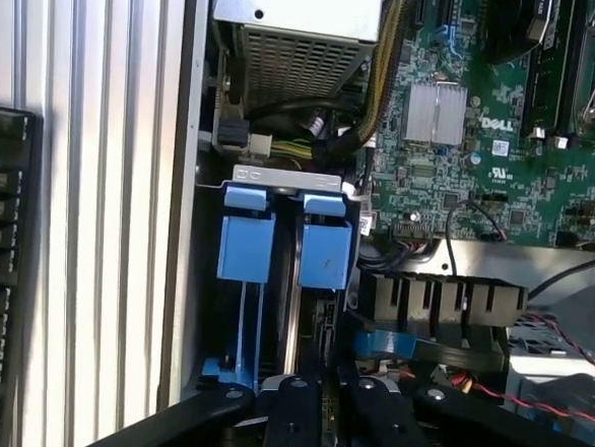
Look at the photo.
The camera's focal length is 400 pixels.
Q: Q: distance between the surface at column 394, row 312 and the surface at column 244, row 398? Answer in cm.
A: About 16 centimeters
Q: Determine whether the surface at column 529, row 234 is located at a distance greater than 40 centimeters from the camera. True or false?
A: False
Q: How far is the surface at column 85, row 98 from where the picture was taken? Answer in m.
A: About 0.30 meters
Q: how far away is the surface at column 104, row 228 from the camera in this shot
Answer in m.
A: About 0.32 meters
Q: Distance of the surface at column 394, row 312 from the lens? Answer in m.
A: About 0.24 meters
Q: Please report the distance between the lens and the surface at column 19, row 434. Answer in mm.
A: About 321 millimeters
